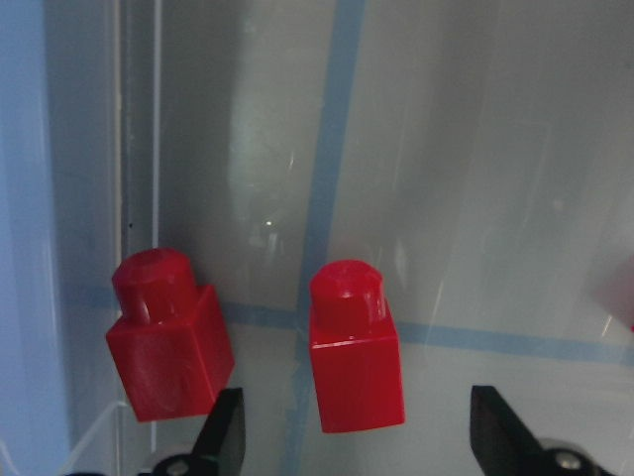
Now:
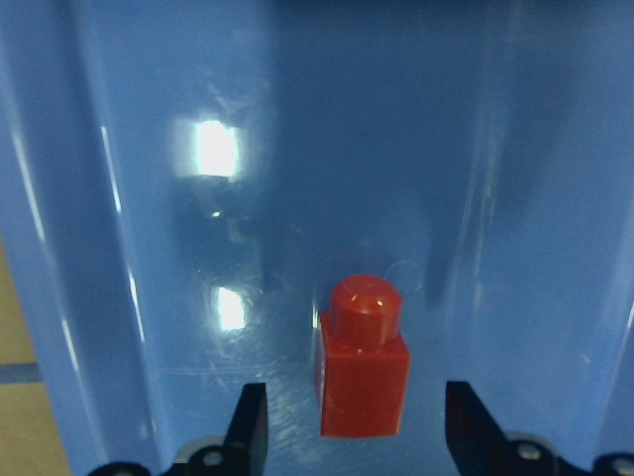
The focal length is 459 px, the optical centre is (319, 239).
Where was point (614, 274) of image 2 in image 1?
out of view
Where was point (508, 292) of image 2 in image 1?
out of view
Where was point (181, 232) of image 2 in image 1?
out of view
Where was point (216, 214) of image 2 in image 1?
out of view
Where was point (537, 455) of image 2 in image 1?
on the gripper
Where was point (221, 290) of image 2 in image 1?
out of view
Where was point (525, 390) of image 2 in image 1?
out of view
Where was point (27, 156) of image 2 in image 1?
out of view
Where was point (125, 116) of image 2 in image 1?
out of view
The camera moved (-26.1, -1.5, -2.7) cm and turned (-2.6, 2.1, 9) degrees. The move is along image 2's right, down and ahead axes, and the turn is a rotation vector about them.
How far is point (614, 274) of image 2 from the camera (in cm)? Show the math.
Match in image 1: out of view, so can't triangulate
Estimated depth ≈ 19.8 cm
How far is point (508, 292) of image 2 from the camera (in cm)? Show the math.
Match in image 1: out of view, so can't triangulate
Estimated depth ≈ 19.6 cm
